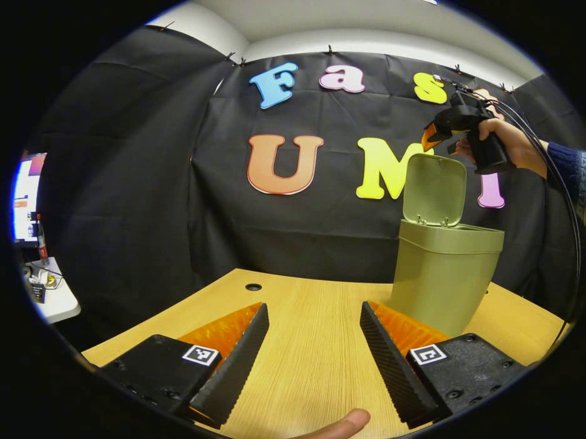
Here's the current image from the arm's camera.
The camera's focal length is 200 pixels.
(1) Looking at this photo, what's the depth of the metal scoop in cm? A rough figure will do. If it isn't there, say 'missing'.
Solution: missing
(2) depth of the lid
(Unit: cm) A rough figure will do. If it isn't there, say 'missing'.
Solution: 39 cm.
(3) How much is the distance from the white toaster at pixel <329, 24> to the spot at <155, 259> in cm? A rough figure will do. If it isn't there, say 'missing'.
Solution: missing
(4) Where in the image do you see the bin, and how far from the camera (in cm)? If it isn't there, say 'missing'.
Solution: <445, 277>, 23 cm
(5) Verify: the spot at <454, 177> has smaller depth from the camera than the spot at <404, 167>. Write 1 for yes and 0 for no.
Solution: 1
(6) the spot at <422, 284> vs the wooden desktop at pixel <307, 308>, which is further away
If it isn't there, say 'missing'.
Solution: The wooden desktop at pixel <307, 308>.
